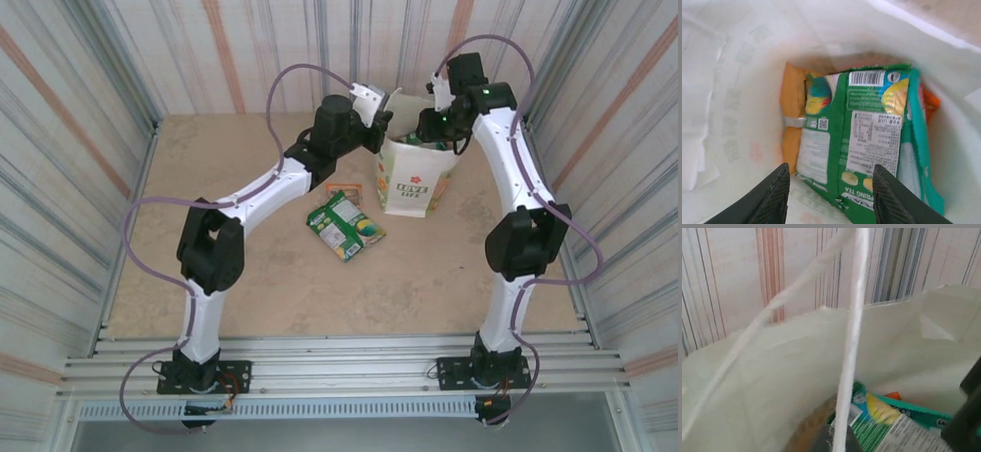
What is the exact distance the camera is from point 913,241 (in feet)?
1.96

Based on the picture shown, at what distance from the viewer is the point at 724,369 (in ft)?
0.56

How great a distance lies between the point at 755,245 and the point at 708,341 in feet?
0.46

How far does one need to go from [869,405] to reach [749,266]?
0.25m

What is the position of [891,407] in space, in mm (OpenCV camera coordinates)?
(50, 56, 265)

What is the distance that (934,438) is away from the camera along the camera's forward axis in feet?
0.80

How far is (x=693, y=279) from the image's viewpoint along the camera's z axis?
358 millimetres

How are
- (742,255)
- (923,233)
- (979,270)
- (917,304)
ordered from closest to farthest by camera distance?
(917,304) → (742,255) → (979,270) → (923,233)

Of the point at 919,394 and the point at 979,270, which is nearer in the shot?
the point at 919,394

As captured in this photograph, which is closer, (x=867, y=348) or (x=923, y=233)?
(x=867, y=348)

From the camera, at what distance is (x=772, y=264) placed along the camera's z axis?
1.417ft

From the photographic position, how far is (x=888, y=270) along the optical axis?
25.37 inches

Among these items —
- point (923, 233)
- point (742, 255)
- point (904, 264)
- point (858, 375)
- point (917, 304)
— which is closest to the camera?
point (917, 304)

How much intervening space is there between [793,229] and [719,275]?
122mm

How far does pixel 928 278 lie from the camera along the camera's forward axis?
24.32 inches

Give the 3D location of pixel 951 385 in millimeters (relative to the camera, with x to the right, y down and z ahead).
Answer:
(98, 37, 258)

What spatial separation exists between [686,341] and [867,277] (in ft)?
1.20

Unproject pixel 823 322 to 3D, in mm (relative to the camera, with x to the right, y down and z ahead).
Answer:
(-5, -12, 212)

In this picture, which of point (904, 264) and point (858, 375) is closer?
point (858, 375)

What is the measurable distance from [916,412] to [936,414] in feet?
0.05

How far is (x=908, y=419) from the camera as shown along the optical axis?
0.25 meters

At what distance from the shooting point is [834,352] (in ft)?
0.79

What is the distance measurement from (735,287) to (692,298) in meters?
0.06
